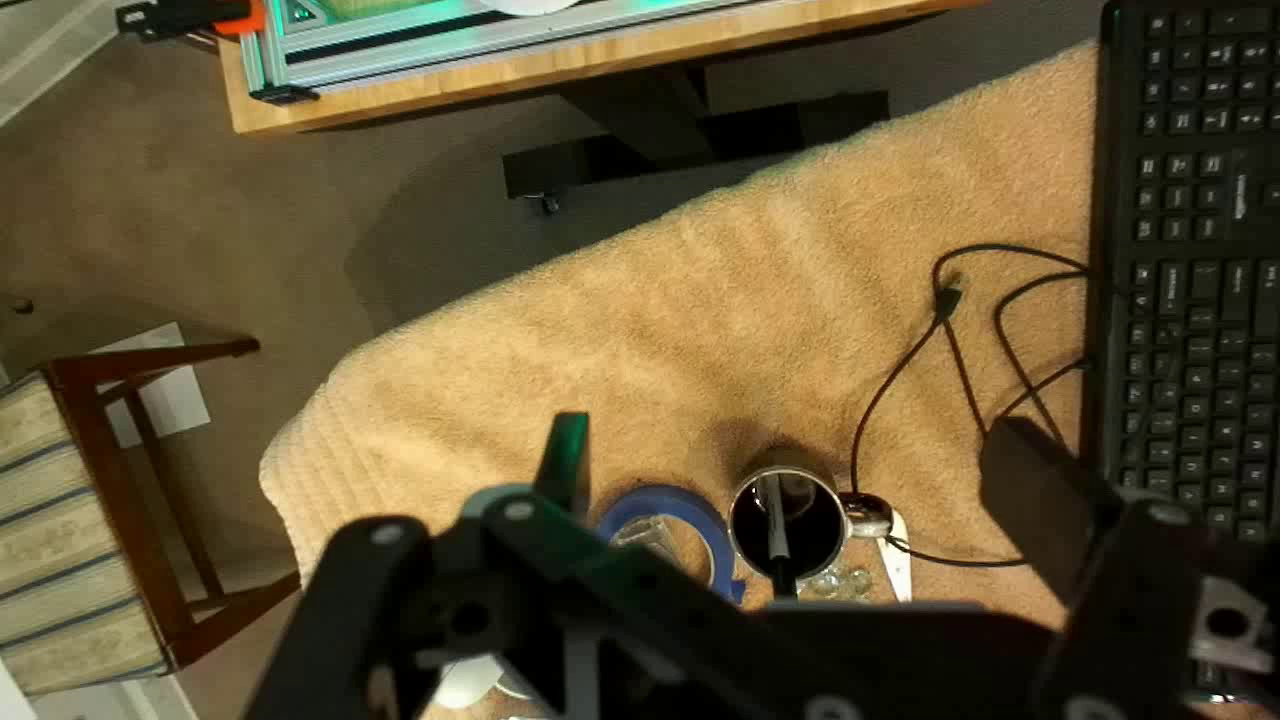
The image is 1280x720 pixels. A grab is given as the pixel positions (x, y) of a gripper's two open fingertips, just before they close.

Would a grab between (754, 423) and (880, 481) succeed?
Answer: No

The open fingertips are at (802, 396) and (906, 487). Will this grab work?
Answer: No

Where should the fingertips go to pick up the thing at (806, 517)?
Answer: [[765, 581], [835, 465]]

